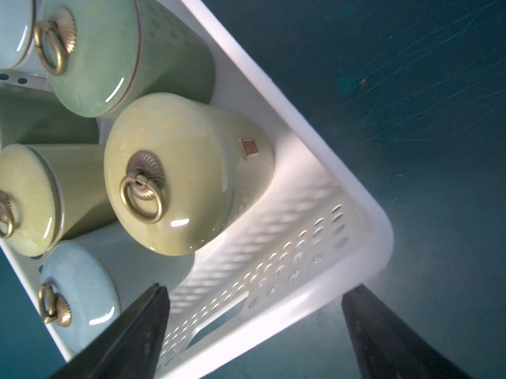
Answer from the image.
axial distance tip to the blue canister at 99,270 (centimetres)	4
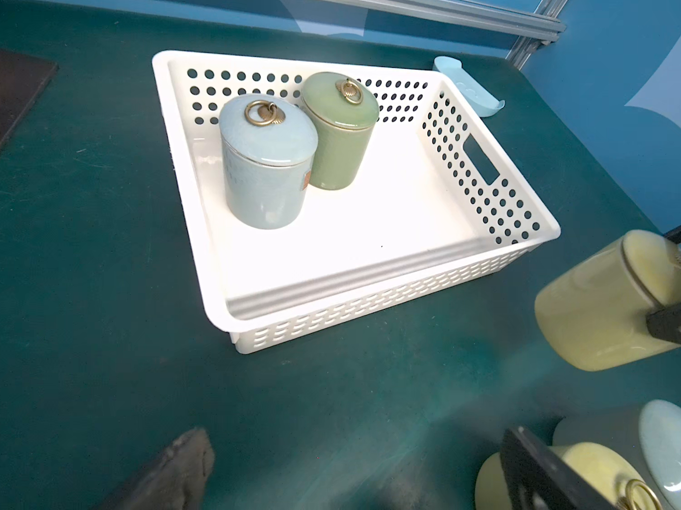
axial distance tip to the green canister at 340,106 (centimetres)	25
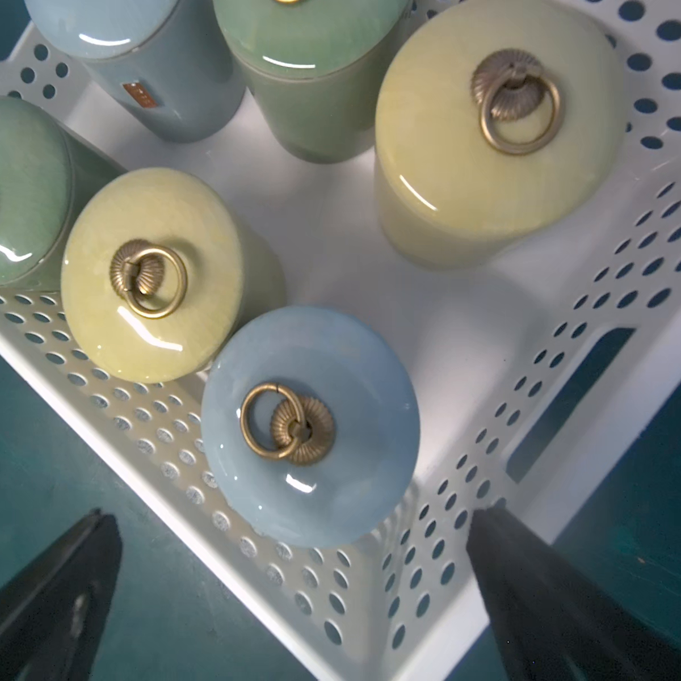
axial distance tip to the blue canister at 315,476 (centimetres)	3
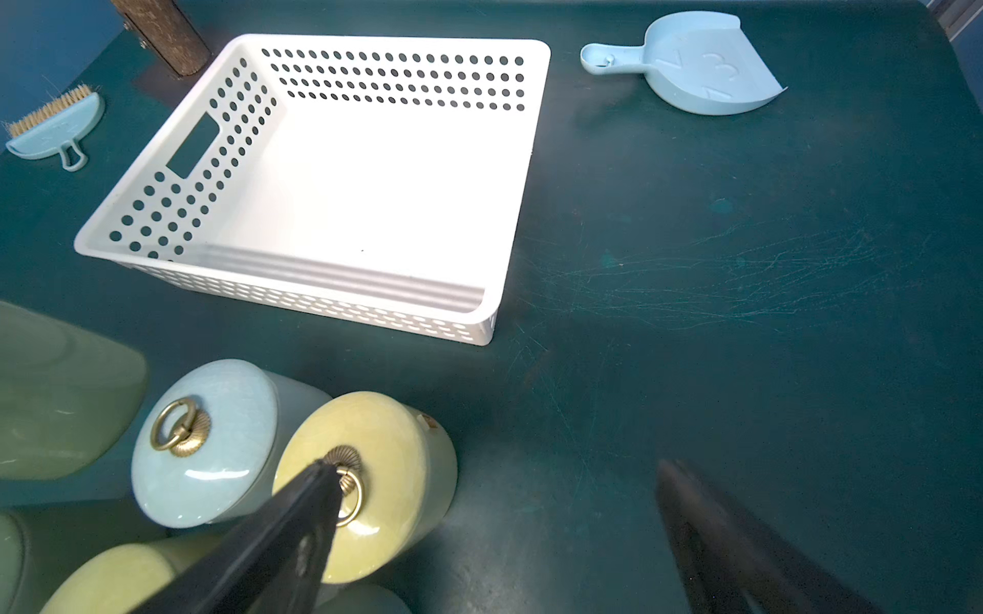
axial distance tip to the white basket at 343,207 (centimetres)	30
